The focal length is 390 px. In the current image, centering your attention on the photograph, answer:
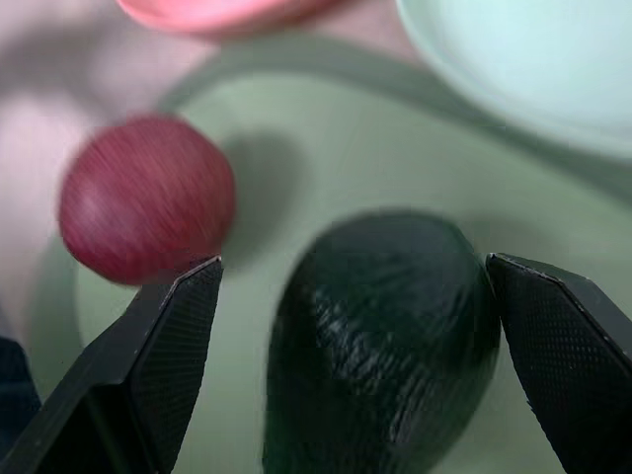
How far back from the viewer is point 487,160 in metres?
0.129

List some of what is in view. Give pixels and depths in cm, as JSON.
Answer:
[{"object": "avocado", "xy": [385, 327], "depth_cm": 7.6}]

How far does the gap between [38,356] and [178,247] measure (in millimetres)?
107

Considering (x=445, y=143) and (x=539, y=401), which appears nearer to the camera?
(x=539, y=401)

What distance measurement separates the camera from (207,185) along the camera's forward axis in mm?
133

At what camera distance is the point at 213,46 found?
0.197 metres

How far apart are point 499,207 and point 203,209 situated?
0.097m

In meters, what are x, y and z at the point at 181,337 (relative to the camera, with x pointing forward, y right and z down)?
(0.073, -0.024, 0.019)

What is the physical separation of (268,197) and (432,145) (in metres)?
0.066

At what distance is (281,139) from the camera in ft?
0.544

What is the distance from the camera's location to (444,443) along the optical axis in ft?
0.270

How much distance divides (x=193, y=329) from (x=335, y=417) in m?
0.033

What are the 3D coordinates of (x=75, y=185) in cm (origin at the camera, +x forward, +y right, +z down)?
(12.8, -7.8, -1.6)

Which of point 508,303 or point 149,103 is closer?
point 508,303

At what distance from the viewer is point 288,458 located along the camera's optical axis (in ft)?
0.271

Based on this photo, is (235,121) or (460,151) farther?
(235,121)

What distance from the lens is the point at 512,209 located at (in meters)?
0.122

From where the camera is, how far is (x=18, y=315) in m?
0.193
